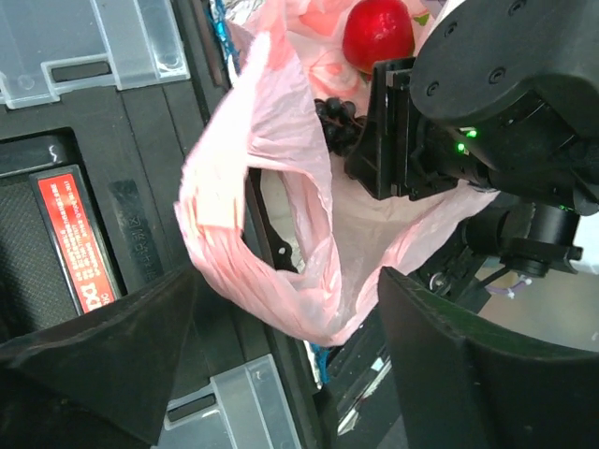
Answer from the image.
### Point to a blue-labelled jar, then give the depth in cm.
I can't spot any blue-labelled jar.

